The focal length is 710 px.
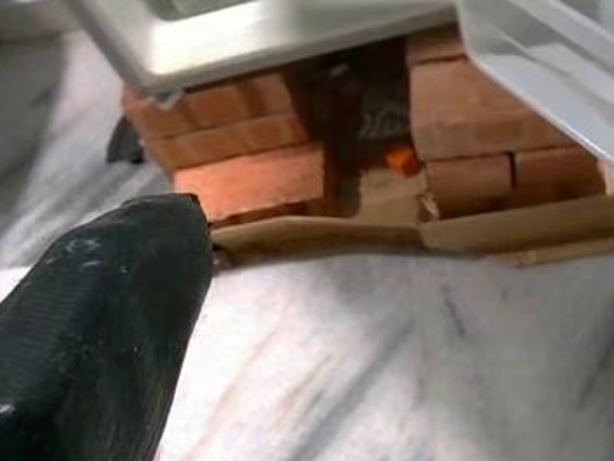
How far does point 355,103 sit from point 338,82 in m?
0.039

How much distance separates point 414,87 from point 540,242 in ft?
0.796

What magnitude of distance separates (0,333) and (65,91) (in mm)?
1256

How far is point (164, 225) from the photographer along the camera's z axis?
9.0cm

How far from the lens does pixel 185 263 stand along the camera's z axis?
96 millimetres

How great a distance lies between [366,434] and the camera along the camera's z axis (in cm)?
78.8

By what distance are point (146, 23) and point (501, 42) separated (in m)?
0.424

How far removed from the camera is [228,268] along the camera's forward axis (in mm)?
949

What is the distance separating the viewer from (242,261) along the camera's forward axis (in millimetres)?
948

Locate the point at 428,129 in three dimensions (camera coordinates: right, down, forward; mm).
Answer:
(129, -107, 738)

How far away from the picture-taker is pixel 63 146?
116.9 cm

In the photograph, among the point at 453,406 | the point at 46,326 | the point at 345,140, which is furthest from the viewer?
the point at 345,140

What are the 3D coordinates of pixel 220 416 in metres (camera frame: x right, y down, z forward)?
(-0.099, 0.217, 0.853)

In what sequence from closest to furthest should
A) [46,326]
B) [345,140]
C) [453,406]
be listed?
[46,326] < [453,406] < [345,140]

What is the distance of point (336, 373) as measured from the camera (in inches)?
32.89

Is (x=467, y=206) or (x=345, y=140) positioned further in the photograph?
(x=345, y=140)

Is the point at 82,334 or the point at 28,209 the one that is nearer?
the point at 82,334

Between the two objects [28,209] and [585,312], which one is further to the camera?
[28,209]

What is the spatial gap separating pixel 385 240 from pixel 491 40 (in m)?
0.351

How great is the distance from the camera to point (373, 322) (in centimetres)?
85.2

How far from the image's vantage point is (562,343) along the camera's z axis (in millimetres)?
771

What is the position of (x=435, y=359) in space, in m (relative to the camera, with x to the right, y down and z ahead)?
(0.148, 0.148, 0.807)

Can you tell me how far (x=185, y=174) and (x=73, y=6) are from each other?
293mm
